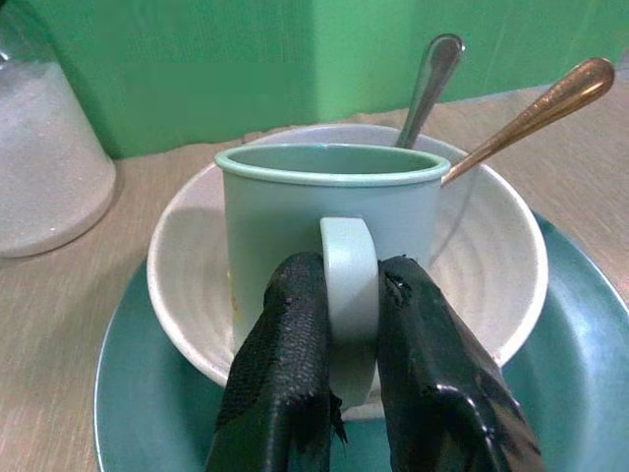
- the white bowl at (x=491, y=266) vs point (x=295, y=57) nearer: The white bowl at (x=491, y=266).
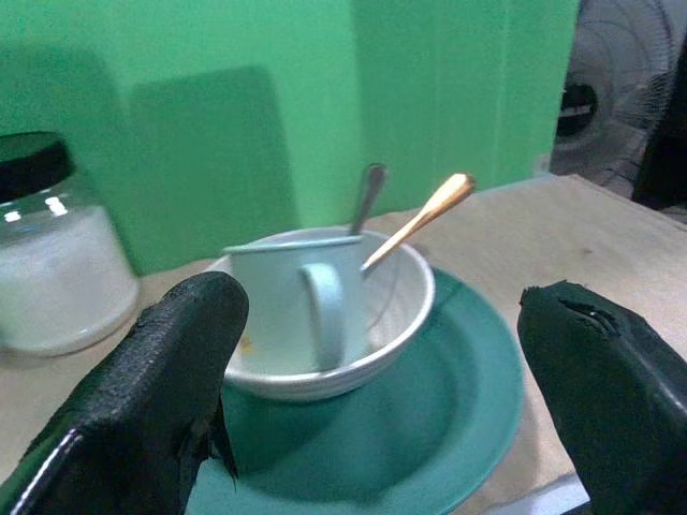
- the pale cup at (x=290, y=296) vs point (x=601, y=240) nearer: The pale cup at (x=290, y=296).
